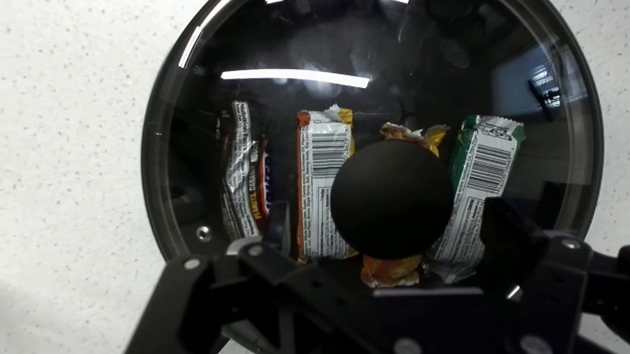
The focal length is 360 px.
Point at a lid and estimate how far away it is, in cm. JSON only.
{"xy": [421, 63], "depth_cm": 26.5}
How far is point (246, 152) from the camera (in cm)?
25.3
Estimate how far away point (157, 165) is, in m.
0.221
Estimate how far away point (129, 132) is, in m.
0.275
